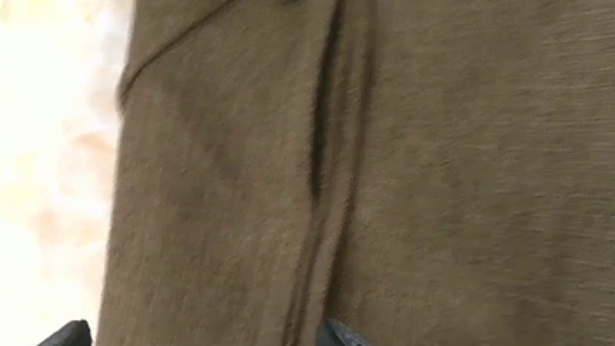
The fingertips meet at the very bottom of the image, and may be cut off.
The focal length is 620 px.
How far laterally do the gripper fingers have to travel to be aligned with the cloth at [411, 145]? It comes to 2.2 in to the right.
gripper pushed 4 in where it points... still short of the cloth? nope
